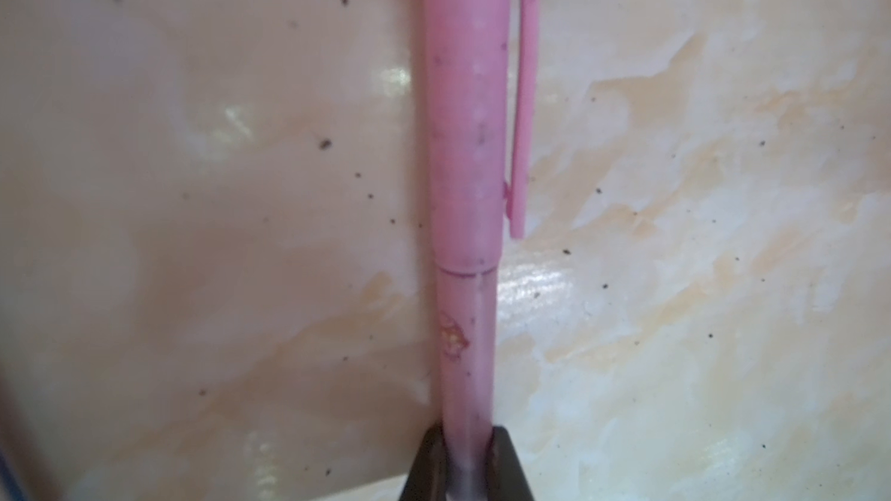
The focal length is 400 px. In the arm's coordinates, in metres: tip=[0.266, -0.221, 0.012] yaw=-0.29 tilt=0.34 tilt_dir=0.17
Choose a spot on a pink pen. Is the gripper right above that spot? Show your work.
Pink pen: at (465, 349)
Spot straight below the gripper: (461, 447)
Gap right in the image ~ 0.000 m
Gap up in the image ~ 0.029 m
Image right, in the arm's axes = (cos(yaw), sin(yaw)) = (cos(-0.29), sin(-0.29)) = (0.958, -0.286)
Image up, in the arm's axes = (-sin(yaw), cos(yaw)) = (0.286, 0.958)
Move = gap right * image right + gap up * image up = 0.000 * (0.958, -0.286) + 0.029 * (0.286, 0.958) = (0.008, 0.028) m
New position = tip + move = (0.266, -0.221) + (0.008, 0.028) = (0.274, -0.193) m
Length of the move = sqrt(0.008**2 + 0.028**2) = 0.029 m
Lined up (within 0.02 m)? 0.029 >= 0.02, so no
